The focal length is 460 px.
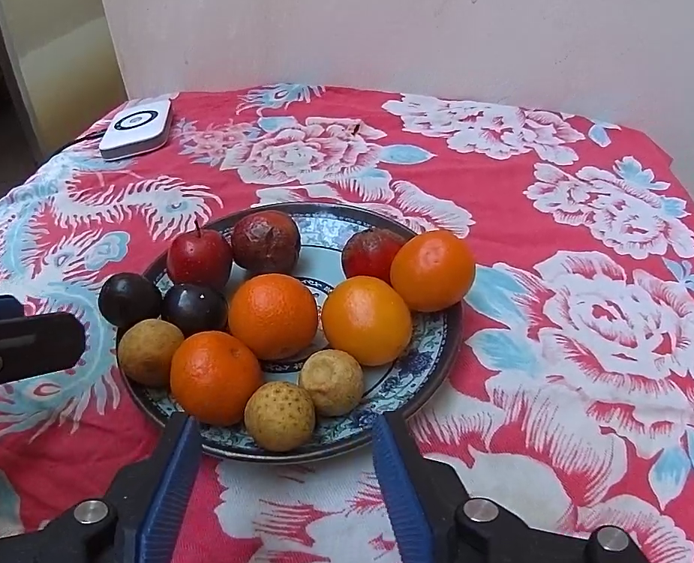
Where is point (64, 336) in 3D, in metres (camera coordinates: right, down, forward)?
(-0.082, 0.016, 0.116)

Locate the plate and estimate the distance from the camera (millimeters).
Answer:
(426, 382), 163 millimeters

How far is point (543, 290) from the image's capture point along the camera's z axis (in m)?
0.217

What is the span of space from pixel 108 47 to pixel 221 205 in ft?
5.142

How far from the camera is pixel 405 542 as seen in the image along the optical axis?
81 millimetres

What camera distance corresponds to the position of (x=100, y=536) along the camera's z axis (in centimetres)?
6.2

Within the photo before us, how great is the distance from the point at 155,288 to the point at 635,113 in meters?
0.441

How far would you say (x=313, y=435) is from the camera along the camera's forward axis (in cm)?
15.6

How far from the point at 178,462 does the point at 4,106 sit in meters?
3.121

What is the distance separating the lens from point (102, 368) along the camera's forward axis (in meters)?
0.186

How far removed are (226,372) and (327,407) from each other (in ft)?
0.119

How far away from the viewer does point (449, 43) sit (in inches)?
14.66

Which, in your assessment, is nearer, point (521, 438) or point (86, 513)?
point (86, 513)

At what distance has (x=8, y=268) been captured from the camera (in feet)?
0.800

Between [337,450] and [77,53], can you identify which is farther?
[77,53]

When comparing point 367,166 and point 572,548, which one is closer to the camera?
point 572,548

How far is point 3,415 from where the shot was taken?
6.44 inches

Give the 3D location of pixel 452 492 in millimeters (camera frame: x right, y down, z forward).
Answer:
(22, 42, 84)
